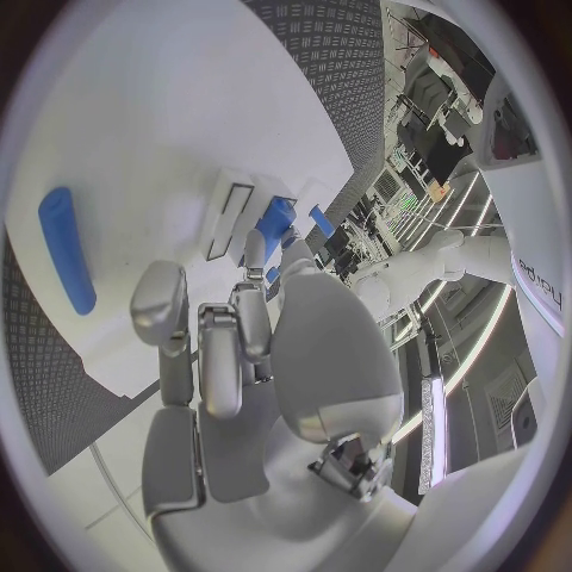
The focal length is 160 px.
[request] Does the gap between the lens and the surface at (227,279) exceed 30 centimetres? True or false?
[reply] false
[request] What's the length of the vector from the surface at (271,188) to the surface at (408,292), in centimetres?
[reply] 36.9
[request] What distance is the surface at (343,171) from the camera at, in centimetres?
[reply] 22.3
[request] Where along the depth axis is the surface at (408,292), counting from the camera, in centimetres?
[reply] 30.5
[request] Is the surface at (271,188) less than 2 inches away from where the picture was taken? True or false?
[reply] false
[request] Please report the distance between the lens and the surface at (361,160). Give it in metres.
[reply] 0.250
